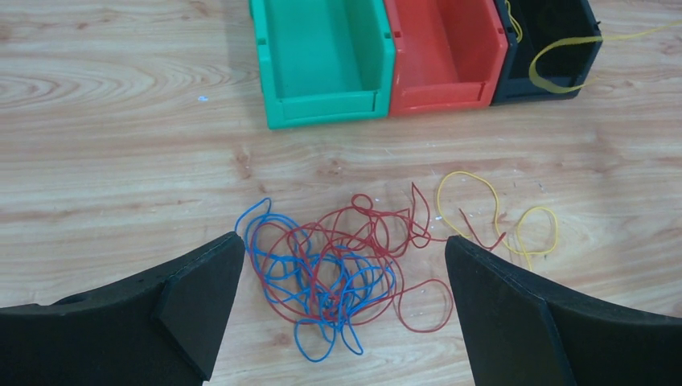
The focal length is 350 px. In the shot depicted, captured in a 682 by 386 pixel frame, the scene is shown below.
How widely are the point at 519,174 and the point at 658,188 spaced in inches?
7.93

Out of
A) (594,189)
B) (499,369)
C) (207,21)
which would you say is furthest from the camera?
(594,189)

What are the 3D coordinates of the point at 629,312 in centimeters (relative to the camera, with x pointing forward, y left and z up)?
(7.3, -6.0, -2.5)

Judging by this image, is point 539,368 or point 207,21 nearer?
point 539,368

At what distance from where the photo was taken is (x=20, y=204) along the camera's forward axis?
0.969ft

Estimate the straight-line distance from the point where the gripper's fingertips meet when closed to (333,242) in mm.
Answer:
195

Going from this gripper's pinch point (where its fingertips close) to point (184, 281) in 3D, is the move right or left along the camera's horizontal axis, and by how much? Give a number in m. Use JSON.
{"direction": "left", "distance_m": 0.044}

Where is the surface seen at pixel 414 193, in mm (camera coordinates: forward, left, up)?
(371, -72, 3)

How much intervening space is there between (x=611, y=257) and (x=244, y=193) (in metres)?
0.42

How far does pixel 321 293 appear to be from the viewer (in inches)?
12.57

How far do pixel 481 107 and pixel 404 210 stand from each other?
14.4cm

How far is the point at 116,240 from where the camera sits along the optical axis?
30.4 cm

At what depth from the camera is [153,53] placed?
13.73 inches

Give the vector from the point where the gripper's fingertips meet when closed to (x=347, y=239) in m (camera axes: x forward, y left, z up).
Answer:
(0.197, -0.001, -0.024)

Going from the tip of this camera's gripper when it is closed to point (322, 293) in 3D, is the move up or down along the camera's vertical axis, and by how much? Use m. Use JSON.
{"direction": "down", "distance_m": 0.070}

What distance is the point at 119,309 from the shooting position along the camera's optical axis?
0.07m

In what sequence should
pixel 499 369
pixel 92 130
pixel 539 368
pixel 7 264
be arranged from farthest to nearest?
pixel 92 130, pixel 7 264, pixel 499 369, pixel 539 368

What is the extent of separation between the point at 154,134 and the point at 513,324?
345 mm

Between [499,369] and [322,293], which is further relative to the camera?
[322,293]

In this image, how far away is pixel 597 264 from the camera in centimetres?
39.7

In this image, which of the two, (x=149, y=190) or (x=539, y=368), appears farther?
(x=149, y=190)

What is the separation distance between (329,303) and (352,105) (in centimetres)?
19.0

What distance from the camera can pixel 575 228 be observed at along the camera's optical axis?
1.318ft

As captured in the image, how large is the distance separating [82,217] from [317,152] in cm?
22.0

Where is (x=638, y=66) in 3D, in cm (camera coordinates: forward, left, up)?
(48.3, -41.1, 18.3)

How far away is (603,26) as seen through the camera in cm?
48.7

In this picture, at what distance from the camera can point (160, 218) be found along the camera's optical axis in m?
0.32
